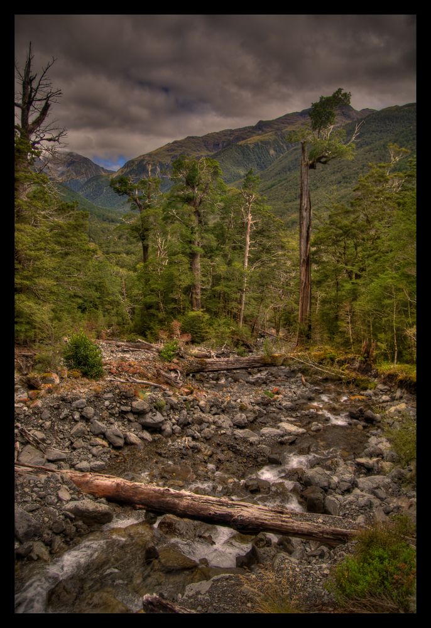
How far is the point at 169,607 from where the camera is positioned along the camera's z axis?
9.58 feet

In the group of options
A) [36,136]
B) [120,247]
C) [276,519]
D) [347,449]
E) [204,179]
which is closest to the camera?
[276,519]

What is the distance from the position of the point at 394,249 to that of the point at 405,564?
35.5 feet

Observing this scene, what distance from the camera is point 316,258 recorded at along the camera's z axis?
1669 centimetres

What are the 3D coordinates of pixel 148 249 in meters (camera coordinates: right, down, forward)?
(-5.48, -5.28, 23.27)

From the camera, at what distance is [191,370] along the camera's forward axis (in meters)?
12.8

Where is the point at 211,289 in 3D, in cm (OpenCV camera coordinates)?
(-31, -187, 2134)

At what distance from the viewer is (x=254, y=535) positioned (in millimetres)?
4418

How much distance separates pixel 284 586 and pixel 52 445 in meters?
5.12

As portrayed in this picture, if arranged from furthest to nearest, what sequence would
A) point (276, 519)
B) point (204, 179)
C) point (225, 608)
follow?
1. point (204, 179)
2. point (276, 519)
3. point (225, 608)

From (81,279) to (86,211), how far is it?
12.8 feet

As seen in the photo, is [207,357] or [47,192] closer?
[47,192]

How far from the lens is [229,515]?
4.19 meters

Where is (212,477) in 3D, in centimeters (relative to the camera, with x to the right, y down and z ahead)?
(-8, 360, 625)

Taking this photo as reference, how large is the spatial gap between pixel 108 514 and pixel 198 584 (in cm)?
176

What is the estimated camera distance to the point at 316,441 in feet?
26.3

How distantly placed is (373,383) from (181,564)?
10.00 metres

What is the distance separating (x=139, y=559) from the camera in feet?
13.1

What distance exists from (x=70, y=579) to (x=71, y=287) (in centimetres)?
1166

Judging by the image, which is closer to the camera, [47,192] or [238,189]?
[47,192]

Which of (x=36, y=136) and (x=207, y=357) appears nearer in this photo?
(x=36, y=136)

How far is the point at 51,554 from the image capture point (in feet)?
12.8

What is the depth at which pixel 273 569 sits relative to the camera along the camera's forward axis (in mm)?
3746
